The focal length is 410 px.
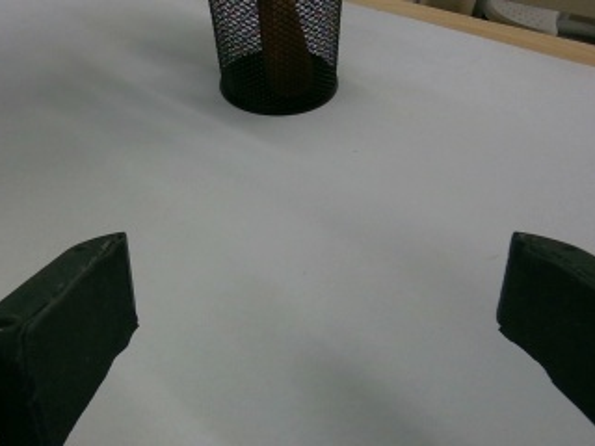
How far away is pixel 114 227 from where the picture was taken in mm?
196

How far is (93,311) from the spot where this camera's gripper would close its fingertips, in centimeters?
5.8

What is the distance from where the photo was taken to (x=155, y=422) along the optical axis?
0.136 metres

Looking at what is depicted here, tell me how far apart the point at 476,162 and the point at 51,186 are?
0.237 meters

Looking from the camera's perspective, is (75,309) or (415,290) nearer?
(75,309)

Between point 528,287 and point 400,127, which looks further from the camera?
point 400,127

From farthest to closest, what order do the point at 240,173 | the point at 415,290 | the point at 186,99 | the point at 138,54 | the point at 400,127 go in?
1. the point at 138,54
2. the point at 186,99
3. the point at 400,127
4. the point at 240,173
5. the point at 415,290

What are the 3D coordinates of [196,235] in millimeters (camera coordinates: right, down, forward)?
(-49, 6, 193)

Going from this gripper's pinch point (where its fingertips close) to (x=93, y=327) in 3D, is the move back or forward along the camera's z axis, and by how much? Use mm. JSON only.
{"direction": "back", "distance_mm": 38}

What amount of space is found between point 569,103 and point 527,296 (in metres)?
0.253

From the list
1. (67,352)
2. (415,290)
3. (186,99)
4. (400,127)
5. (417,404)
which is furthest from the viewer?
(186,99)

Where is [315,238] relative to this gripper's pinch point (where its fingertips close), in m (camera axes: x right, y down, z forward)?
(0.004, 0.001, 0.080)

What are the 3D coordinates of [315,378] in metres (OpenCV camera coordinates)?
(0.006, 0.057, 0.148)

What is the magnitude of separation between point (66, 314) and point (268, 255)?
121 mm

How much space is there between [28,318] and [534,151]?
0.851 ft

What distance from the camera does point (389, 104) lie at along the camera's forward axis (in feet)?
0.895

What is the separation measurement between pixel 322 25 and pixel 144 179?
0.135m

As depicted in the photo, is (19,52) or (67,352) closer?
(67,352)

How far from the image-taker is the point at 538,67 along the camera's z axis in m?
0.309

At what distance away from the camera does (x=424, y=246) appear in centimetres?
19.1

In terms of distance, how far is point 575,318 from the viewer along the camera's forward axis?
7.3cm

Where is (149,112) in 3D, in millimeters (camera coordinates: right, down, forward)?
(-99, -74, 265)

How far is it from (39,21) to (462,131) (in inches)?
15.20

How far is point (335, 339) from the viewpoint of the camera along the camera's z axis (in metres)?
0.158

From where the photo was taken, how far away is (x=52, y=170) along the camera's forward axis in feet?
0.735

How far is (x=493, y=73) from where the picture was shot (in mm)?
303

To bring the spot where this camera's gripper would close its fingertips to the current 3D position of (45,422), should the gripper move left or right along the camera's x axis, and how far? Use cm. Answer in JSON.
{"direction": "left", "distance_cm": 4.3}
